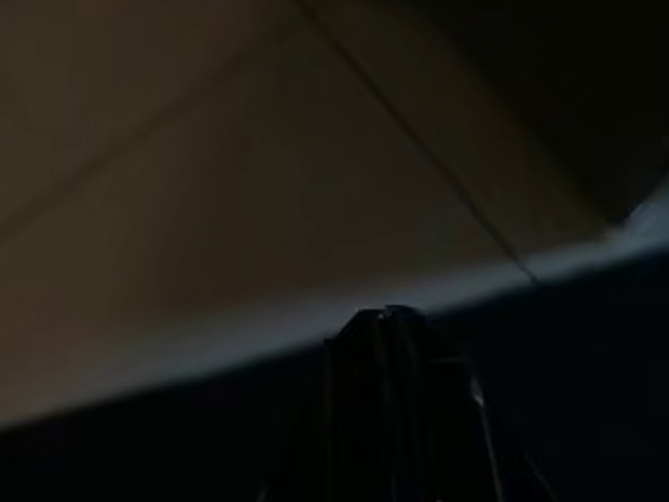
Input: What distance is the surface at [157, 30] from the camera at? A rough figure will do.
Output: 793 mm
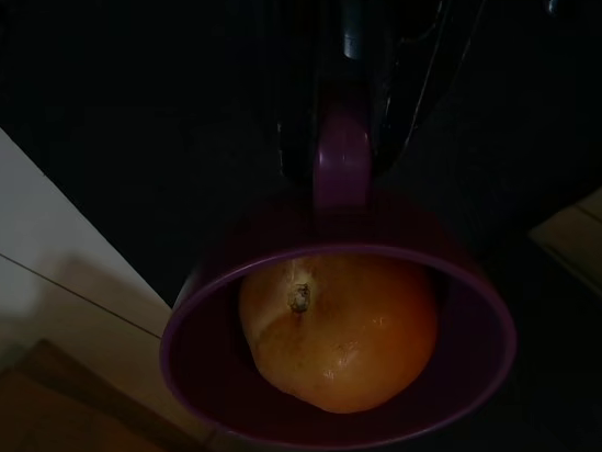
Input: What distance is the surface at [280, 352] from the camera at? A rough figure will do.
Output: 135 mm
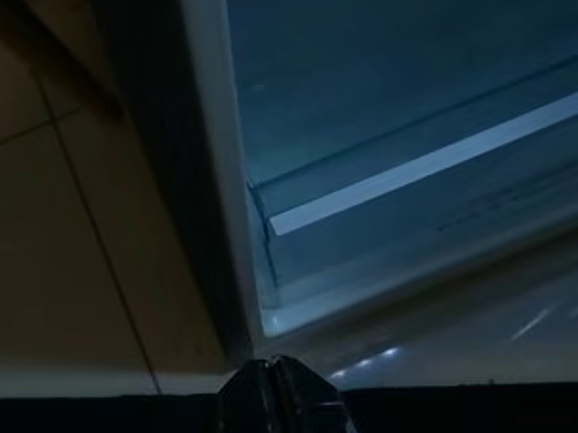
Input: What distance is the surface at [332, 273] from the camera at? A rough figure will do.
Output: 604 mm
